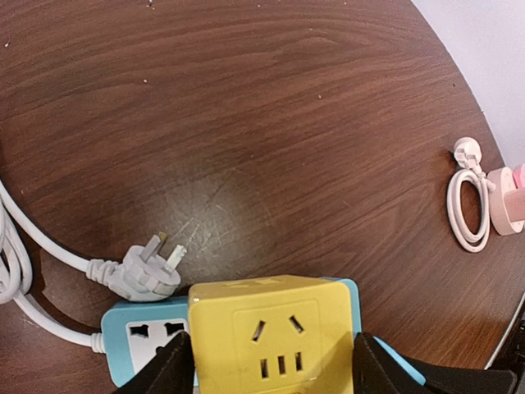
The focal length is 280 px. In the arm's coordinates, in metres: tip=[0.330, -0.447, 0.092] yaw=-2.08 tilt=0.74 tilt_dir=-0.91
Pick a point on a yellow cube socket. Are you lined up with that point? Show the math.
Yellow cube socket: at (276, 334)
Spot straight below the gripper: (272, 348)
Error right in the image ≈ -0.003 m
Error up in the image ≈ 0.009 m
Image right, in the arm's axes = (cos(yaw), sin(yaw)) = (cos(-2.08), sin(-2.08)) = (-0.487, -0.873)
Image up, in the arm's axes = (-sin(yaw), cos(yaw)) = (0.873, -0.487)
Move = error right * image right + error up * image up = -0.003 * (-0.487, -0.873) + 0.009 * (0.873, -0.487) = (0.009, -0.002) m
Goal = tip + move = (0.330, -0.447) + (0.009, -0.002) = (0.339, -0.449) m
Distance to move = sqrt(0.009^2 + (-0.002)^2) = 0.009 m
Lined up (within 0.02 m)? 0.009 < 0.02, so yes
